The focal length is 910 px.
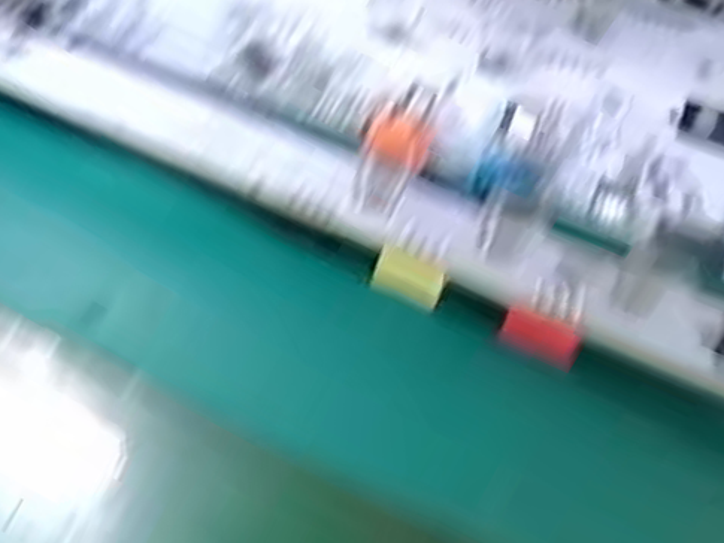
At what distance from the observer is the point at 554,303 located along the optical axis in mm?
167

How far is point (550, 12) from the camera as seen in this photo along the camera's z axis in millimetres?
230

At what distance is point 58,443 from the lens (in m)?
0.515

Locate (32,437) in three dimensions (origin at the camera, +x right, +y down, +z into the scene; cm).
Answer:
(-19.5, 9.8, 51.2)

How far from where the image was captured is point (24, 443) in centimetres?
51.0

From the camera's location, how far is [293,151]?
0.607 feet

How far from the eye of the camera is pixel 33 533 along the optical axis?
1.626ft

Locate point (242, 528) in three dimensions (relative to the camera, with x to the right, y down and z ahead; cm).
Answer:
(-6.6, 14.4, 49.6)

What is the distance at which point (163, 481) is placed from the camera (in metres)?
0.516

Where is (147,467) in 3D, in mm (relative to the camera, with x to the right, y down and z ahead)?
(-126, 116, 518)

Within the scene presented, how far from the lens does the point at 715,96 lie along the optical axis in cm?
21.9

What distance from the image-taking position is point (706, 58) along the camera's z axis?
229 mm
